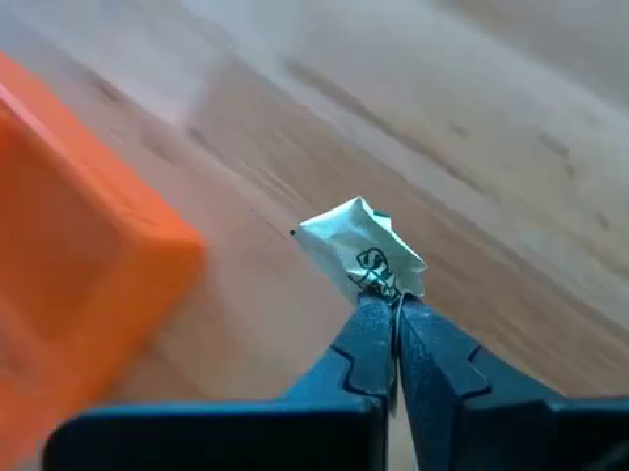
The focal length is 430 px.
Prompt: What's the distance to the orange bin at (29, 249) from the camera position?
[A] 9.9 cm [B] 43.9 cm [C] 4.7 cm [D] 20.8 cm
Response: D

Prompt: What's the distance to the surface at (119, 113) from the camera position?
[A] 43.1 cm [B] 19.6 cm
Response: B

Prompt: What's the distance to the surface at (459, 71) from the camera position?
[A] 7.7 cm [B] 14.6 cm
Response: B

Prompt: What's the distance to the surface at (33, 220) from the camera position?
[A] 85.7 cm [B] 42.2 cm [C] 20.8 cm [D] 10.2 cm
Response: C

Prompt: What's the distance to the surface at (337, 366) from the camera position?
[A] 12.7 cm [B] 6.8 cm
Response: B

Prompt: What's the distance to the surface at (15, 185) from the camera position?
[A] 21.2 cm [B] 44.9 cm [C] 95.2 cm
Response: A

